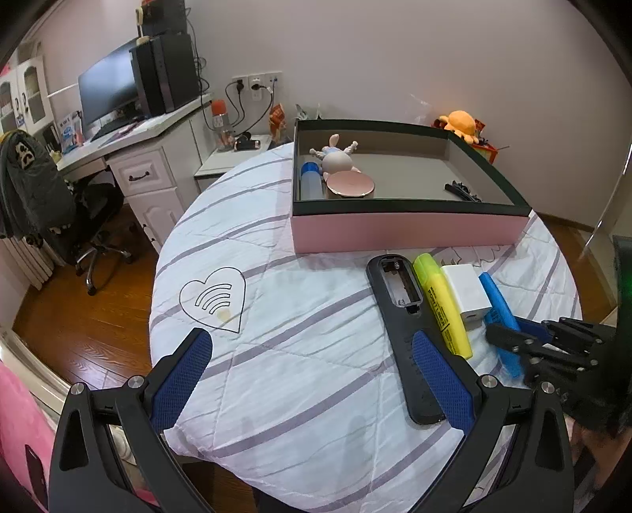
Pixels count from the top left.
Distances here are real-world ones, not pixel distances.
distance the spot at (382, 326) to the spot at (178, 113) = 101.0 centimetres
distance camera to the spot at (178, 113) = 72.4 centimetres
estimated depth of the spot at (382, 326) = 18.1 centimetres
